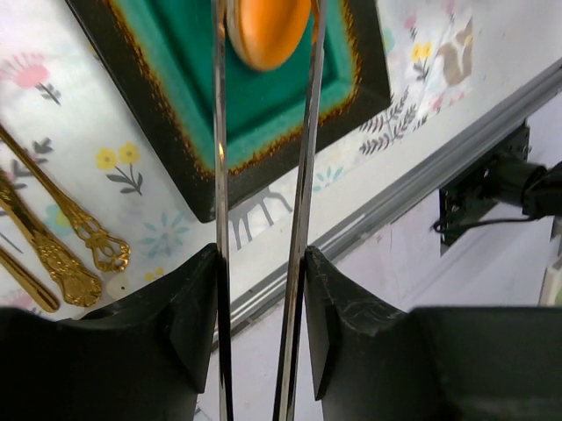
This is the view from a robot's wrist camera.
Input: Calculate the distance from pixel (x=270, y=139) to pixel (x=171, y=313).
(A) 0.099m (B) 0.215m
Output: B
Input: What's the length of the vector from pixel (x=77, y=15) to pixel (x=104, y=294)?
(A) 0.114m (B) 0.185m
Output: B
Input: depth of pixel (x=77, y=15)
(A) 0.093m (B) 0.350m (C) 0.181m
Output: C
